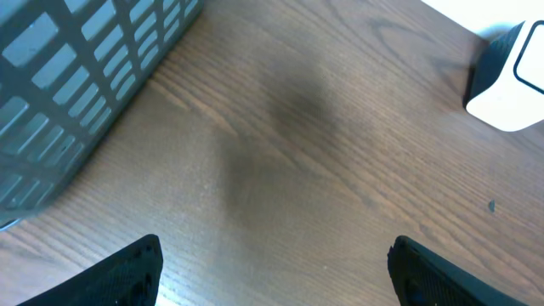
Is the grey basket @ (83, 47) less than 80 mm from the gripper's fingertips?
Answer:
No
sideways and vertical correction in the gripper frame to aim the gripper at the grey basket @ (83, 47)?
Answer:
Left by 108 mm, up by 58 mm
